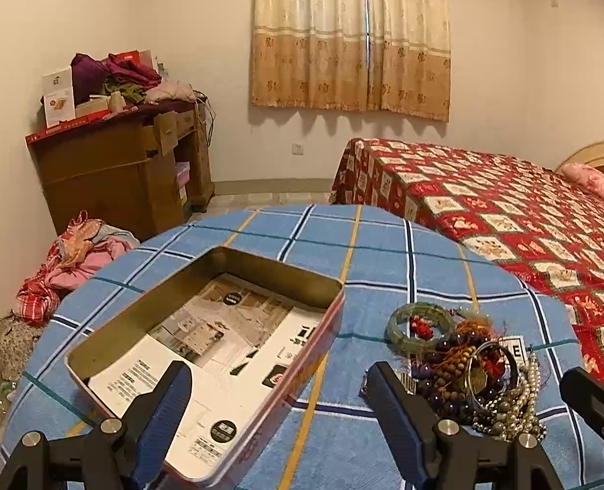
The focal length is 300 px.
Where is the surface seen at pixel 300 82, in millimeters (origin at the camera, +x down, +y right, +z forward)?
(-1151, 10, 1886)

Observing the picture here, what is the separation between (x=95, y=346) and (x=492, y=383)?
1.039ft

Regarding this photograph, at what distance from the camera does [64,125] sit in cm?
84.5

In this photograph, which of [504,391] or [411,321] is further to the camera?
[411,321]

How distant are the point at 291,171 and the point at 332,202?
817 millimetres

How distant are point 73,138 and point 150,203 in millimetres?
458

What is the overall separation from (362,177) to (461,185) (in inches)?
19.22

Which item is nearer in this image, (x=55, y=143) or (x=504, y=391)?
(x=504, y=391)

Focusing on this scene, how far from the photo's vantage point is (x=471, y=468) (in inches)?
1.86

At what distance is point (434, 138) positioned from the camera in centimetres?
216.9

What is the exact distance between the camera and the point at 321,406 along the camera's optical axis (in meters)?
0.194

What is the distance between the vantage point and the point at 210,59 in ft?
5.807

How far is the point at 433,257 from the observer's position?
366 millimetres

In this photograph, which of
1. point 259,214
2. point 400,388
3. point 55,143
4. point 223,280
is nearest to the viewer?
point 400,388

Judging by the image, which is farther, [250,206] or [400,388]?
[250,206]

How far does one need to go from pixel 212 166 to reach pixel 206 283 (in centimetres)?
207.8

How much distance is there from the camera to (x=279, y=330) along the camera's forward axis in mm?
261

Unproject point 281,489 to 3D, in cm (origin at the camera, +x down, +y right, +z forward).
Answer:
(14.5, -0.9, 13.6)

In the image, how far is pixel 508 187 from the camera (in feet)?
2.733

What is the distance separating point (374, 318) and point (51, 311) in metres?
1.107

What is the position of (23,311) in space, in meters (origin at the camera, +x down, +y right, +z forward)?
(0.194, -0.980, 0.696)

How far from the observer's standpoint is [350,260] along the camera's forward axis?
1.185 feet

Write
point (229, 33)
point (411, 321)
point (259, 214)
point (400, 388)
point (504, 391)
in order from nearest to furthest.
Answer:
point (400, 388)
point (504, 391)
point (411, 321)
point (259, 214)
point (229, 33)
